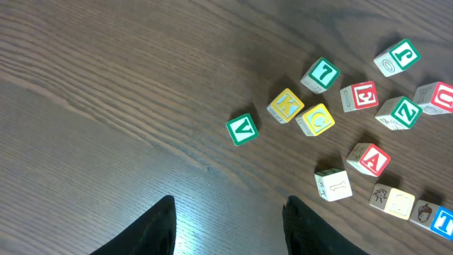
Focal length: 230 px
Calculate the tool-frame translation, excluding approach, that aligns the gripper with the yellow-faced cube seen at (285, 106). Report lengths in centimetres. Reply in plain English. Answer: Move the gripper 6.8 cm to the right and 2.5 cm down.
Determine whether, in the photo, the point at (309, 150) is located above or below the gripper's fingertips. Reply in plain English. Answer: The point at (309, 150) appears above the gripper's fingertips in the photo.
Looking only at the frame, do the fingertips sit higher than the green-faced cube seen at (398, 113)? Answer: No.
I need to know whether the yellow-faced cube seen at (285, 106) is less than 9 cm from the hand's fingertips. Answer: no
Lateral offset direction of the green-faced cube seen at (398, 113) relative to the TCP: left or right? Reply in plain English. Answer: Hmm, right.
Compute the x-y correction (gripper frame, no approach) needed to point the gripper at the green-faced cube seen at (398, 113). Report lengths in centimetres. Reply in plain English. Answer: Aligning the claw with the green-faced cube seen at (398, 113) in the end effector's frame takes 20.4 cm to the right and 3.2 cm down.
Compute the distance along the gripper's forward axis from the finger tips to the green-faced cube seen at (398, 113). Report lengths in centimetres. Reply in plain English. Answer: 18.1 cm in the pointing direction.
